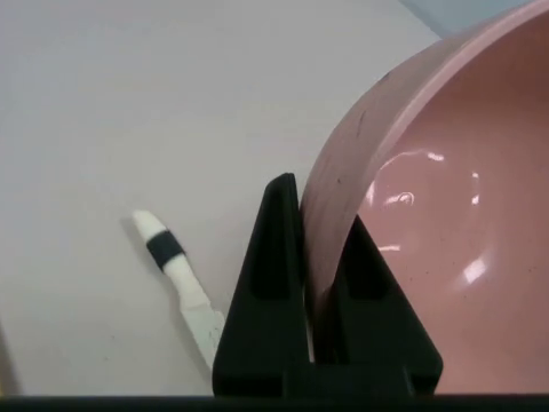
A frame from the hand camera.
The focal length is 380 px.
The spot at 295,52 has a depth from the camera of 546 mm.
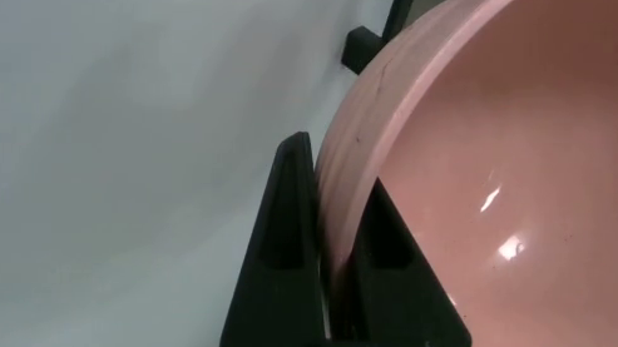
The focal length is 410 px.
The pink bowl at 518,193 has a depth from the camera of 155 mm.
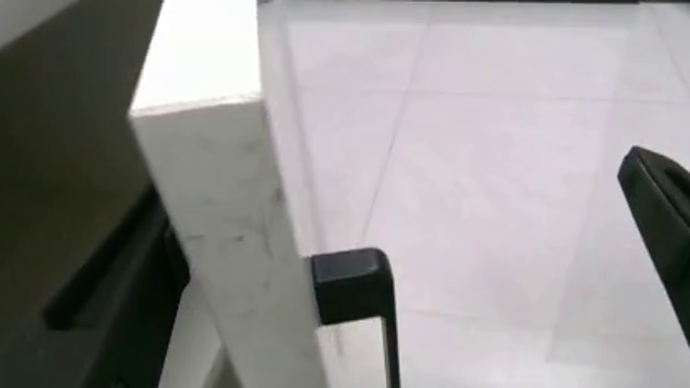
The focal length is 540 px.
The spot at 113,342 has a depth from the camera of 81 mm.
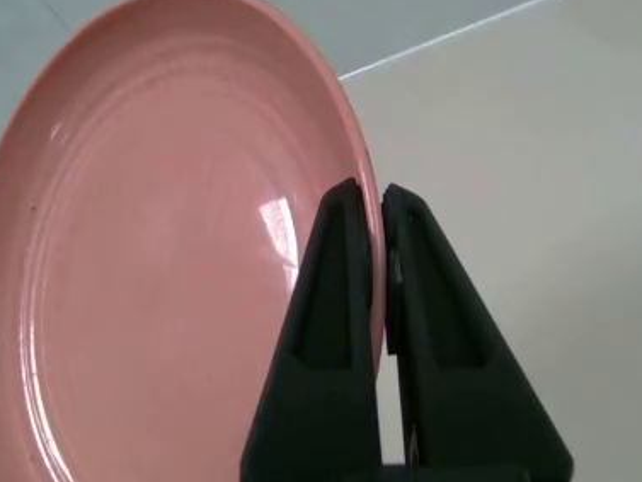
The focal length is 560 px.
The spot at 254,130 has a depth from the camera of 152 mm.
